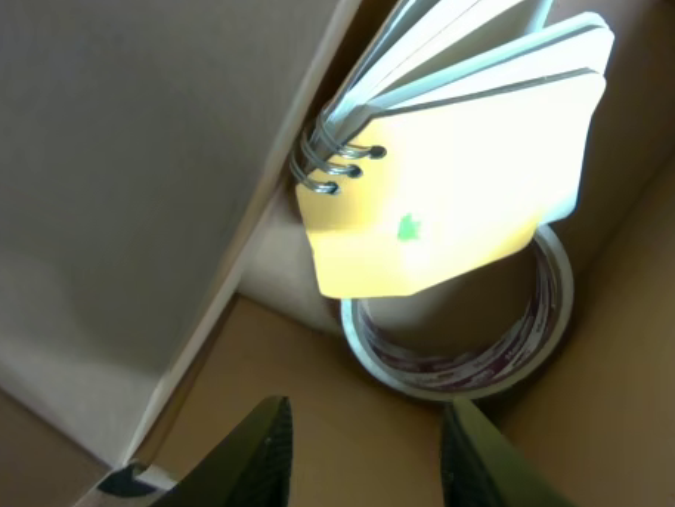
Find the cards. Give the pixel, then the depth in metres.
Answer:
(470, 179), 0.124 metres

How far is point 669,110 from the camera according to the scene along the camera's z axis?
0.174 meters

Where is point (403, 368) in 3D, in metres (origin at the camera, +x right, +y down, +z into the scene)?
(0.029, 0.049, 0.204)

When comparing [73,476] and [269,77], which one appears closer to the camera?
[269,77]

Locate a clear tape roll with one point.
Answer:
(477, 356)

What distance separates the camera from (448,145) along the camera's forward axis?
0.374 ft

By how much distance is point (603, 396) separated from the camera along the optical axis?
0.529 feet

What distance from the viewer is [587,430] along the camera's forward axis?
0.160 meters

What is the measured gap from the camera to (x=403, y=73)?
107 mm

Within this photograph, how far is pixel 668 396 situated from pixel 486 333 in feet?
0.264

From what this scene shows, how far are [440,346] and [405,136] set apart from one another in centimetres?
13.0

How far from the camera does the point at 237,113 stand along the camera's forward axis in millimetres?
94

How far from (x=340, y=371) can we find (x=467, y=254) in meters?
0.078

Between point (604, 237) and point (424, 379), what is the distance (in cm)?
9.6

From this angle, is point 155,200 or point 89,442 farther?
point 89,442

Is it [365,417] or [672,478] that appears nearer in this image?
[672,478]

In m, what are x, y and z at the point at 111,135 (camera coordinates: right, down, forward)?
(-0.046, -0.024, 0.099)

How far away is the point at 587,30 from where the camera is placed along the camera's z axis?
10.4cm

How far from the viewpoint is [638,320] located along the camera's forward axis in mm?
162
